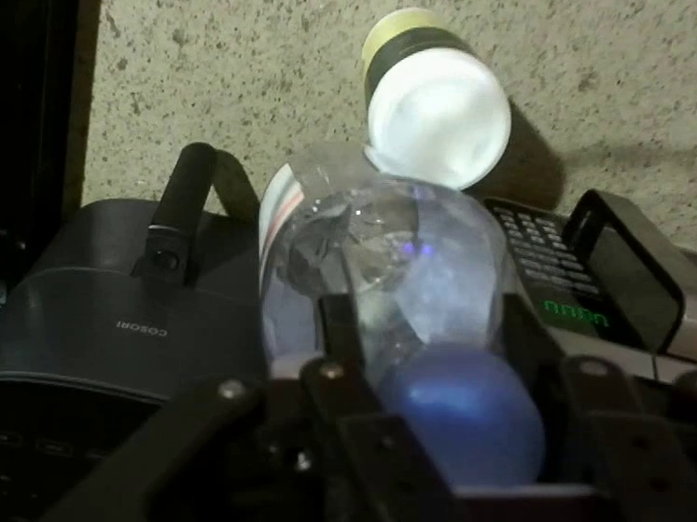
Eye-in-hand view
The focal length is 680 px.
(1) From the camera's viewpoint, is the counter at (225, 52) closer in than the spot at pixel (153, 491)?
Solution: no
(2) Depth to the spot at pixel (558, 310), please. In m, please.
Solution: 0.469
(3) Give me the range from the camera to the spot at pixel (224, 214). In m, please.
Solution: 0.656
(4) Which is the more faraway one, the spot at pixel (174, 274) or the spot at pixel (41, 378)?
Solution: spot at pixel (174, 274)
